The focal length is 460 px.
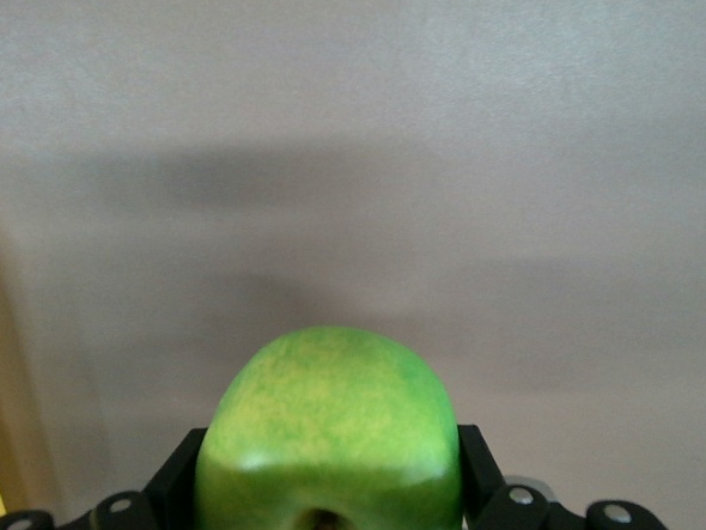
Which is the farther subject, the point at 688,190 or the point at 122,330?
the point at 122,330

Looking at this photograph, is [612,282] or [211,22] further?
[612,282]

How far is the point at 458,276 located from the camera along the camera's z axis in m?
0.252

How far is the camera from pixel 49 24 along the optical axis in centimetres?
22.6

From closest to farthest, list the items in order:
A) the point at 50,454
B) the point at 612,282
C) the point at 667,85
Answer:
1. the point at 667,85
2. the point at 612,282
3. the point at 50,454

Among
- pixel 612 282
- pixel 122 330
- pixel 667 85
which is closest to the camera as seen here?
pixel 667 85

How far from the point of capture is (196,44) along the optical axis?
22.5cm

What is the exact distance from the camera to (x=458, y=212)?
0.241m

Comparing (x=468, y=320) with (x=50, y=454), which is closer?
(x=468, y=320)

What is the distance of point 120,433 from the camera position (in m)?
0.297

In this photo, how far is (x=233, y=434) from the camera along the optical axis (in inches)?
4.61

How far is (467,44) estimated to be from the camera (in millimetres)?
217

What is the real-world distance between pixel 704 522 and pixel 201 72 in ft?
1.332

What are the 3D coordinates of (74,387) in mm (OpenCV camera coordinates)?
(-172, 76, 288)

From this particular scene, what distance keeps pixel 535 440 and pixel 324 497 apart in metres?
0.216

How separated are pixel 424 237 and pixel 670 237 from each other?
0.426 ft

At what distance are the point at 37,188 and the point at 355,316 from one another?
185 millimetres

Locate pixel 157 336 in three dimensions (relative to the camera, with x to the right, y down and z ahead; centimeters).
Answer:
(-11.5, 4.2, 27.4)

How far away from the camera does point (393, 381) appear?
4.81 inches

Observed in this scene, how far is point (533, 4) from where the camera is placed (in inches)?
8.28

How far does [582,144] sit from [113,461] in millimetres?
340

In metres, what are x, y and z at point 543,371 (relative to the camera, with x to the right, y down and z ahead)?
(0.112, 0.062, 0.266)

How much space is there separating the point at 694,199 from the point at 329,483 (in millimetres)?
235
